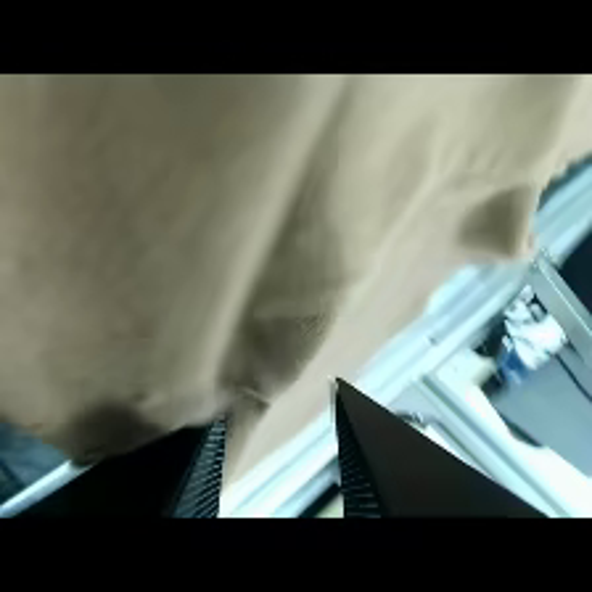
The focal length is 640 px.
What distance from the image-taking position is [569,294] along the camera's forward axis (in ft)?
1.68

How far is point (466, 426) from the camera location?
0.40m

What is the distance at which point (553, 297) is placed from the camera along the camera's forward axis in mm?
502

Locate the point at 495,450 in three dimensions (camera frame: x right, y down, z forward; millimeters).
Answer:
(138, 91, 400)

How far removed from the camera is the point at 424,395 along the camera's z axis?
40.8cm

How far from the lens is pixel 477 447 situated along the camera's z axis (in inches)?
15.69

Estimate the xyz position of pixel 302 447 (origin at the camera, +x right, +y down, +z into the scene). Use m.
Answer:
(0.016, 0.084, 0.376)

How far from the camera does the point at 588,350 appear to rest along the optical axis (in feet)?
1.61

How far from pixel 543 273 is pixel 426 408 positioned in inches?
7.21

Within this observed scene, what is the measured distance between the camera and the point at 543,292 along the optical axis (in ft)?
1.65

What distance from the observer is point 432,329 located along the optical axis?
434 mm

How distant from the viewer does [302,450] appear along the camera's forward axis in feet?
1.24

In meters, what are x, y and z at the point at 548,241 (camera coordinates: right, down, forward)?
(0.225, -0.053, 0.525)
